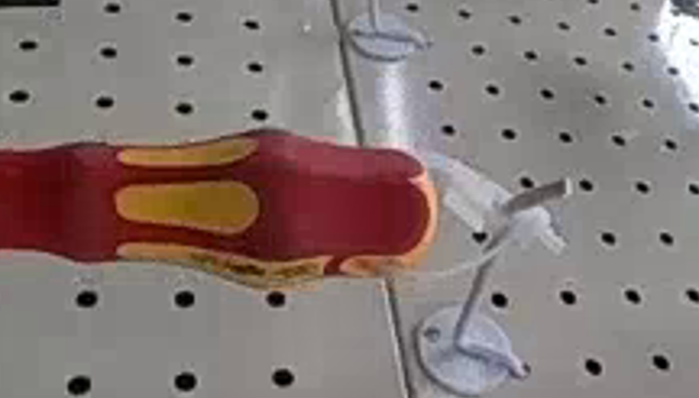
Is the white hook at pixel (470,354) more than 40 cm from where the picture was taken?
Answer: No.
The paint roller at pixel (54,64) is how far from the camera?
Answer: I don't see any paint roller in this image.
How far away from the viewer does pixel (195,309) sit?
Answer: 23 cm.
